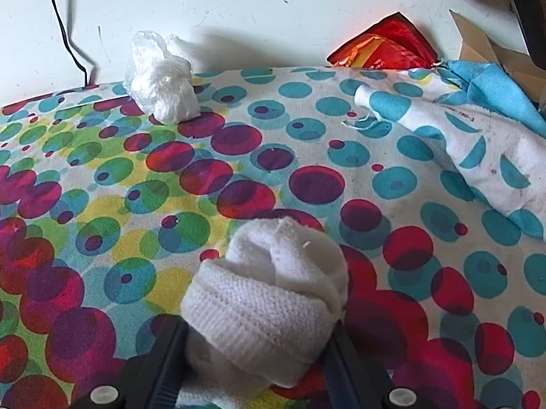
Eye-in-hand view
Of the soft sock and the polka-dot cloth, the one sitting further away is the polka-dot cloth.
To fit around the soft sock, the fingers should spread 0.04 metres.
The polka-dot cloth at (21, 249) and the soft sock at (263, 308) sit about 0.14 metres from each other.
